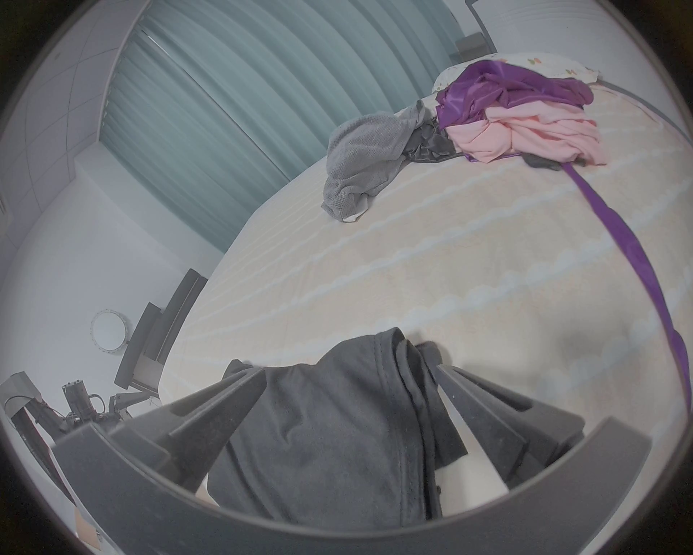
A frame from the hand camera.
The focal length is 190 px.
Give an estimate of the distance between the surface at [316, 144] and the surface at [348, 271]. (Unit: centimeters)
Approximately 143.5 centimeters
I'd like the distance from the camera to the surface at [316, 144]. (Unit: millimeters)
Approximately 1232 millimeters
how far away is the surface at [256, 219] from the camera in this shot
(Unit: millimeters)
Approximately 1070 millimeters
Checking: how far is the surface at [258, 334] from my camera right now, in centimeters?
Approximately 27.8 centimeters
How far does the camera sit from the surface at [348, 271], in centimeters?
Approximately 23.6 centimeters
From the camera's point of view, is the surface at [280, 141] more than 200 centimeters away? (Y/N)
N
